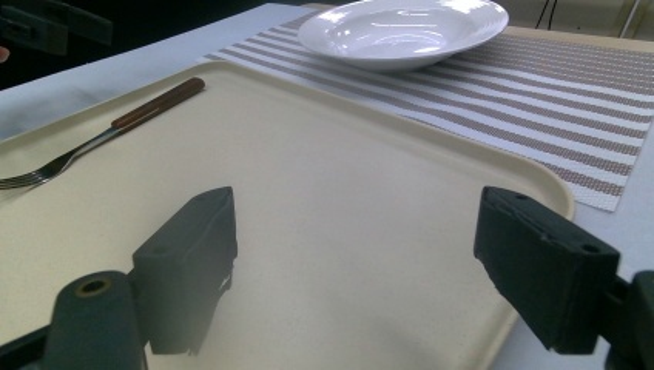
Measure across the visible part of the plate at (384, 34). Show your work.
Actual span ≈ 19.0 cm
Edge pixels: (300, 35), (497, 35)
Span in pixels = 497 - 300 = 197 px
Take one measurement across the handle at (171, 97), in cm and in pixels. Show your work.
Actual span ≈ 9.5 cm
Edge pixels: (116, 128), (203, 80)
Span in pixels = √((203 - 116)² + (128 - 80)²) = 99 px
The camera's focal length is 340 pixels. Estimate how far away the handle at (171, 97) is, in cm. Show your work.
Depth = focal length × actual span / span in pixels = 340 × 9.5 / 99 = 32.6 cm
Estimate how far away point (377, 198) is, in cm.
19.9
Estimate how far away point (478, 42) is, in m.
0.274
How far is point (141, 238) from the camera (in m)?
0.197
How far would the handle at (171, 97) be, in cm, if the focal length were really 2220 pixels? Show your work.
Depth = focal length × actual span / span in pixels = 2220 × 9.5 / 99 = 213.0 cm
